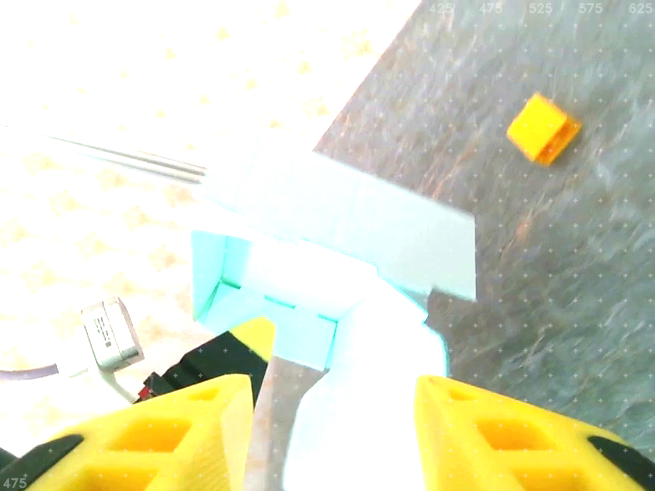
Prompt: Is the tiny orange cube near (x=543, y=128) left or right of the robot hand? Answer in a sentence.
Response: Measured against the claw, the tiny orange cube near (x=543, y=128) lies right.

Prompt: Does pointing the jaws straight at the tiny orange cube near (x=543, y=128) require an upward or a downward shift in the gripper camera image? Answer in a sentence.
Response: For pointing at the tiny orange cube near (x=543, y=128), the required shift in the wrist image is up.

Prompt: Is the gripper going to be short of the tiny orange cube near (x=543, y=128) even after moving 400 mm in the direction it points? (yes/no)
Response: No.

